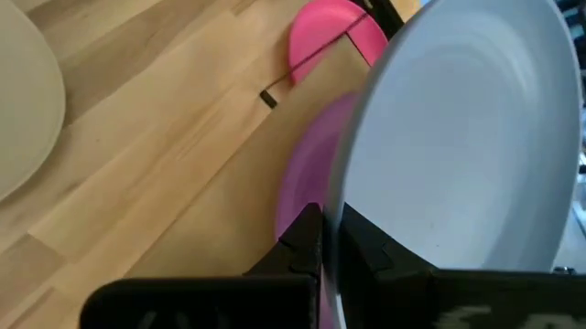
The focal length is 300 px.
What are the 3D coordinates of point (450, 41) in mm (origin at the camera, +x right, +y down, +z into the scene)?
(69, -57, 135)

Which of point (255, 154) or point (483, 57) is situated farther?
point (255, 154)

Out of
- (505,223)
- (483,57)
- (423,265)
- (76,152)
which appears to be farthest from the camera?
(76,152)

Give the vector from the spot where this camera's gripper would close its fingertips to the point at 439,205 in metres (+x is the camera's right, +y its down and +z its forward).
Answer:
(0.064, 0.002, 0.047)

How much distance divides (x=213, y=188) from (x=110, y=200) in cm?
15.6

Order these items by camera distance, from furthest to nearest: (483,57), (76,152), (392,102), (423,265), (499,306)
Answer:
(76,152) → (483,57) → (392,102) → (423,265) → (499,306)

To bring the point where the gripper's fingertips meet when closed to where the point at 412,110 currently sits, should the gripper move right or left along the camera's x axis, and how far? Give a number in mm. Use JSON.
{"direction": "right", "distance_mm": 41}

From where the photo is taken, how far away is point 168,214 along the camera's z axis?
0.30 metres

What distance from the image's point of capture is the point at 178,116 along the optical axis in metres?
0.31

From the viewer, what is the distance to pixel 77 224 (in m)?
0.26

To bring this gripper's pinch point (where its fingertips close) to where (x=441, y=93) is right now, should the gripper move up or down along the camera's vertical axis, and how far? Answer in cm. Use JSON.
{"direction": "up", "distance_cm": 5.3}

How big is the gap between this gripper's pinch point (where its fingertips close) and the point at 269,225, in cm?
9.1

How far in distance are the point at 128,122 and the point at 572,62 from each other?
0.34 meters

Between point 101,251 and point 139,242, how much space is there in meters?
0.03

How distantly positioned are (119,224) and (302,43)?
1.015 feet

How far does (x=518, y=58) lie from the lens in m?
0.16

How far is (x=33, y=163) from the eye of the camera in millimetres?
228

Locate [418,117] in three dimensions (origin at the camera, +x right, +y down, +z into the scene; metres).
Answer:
(0.055, -0.023, 0.138)

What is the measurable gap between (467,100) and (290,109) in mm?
110

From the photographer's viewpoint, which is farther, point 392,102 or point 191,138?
point 191,138

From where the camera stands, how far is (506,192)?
0.607 feet

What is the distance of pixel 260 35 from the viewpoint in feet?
1.23

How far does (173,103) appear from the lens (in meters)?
0.31

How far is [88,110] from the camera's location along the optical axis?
0.27m

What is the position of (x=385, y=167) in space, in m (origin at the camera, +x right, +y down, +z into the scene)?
(0.038, 0.001, 0.131)

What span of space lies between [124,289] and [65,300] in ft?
0.96
